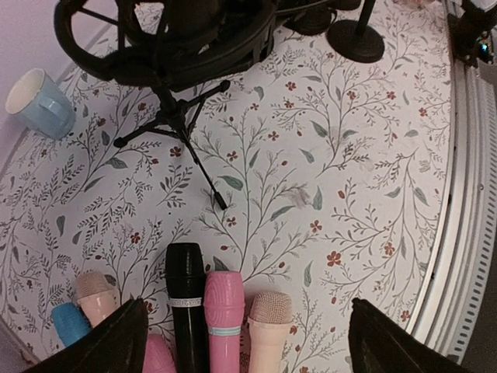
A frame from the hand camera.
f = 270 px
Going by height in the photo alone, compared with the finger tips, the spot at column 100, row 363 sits lower.
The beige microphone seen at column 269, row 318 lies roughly 17.1 cm from the fingertips.
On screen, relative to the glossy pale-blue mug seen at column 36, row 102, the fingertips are lower.
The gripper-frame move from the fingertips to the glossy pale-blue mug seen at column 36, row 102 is 29.1 cm left, 6.8 cm up and 23.4 cm forward.
